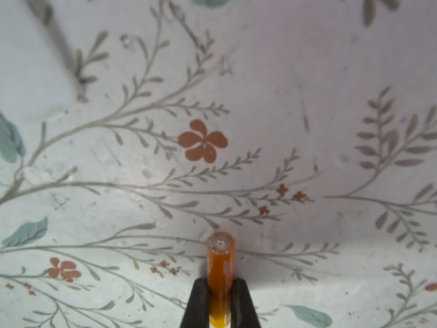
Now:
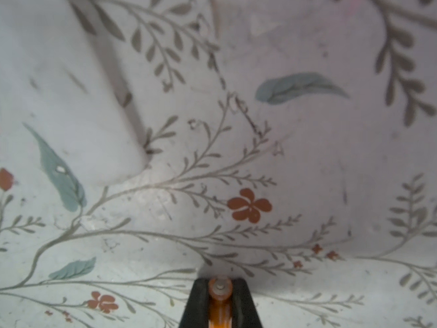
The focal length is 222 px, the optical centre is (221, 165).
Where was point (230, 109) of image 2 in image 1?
[165, 18]
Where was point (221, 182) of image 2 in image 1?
[167, 114]
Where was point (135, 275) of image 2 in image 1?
[92, 235]
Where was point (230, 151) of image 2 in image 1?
[172, 72]
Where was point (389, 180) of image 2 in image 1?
[354, 98]
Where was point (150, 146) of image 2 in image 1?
[82, 74]
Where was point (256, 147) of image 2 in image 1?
[200, 66]
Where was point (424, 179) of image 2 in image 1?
[393, 94]
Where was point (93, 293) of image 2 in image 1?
[52, 260]
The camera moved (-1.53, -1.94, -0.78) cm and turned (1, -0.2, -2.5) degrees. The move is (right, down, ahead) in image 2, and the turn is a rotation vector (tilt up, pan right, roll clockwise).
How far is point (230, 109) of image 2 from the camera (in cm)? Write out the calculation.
In image 1: (165, 18)
Lens distortion: small, but non-square pixels can throw off triangulation
Depth ≈ 6.5 cm
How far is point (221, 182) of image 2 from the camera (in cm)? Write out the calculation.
In image 1: (167, 114)
Lens distortion: small
Without the rotation = (167, 114) rotated by (-1, 0.2, 2.5) degrees = (170, 116)
Parallax in y = 116 − 182 = -66 px
Pixels from centre = 116 − 165 = -49 px
Depth = (focal length × move down − pixels from centre × move ahead) ÷ parallax = (222 × (-1.94) − (-49) × (-0.78)) ÷ (-66) = (-430.68 − 38.22) ÷ (-66) = -468.9 ÷ (-66) = 7.1 cm
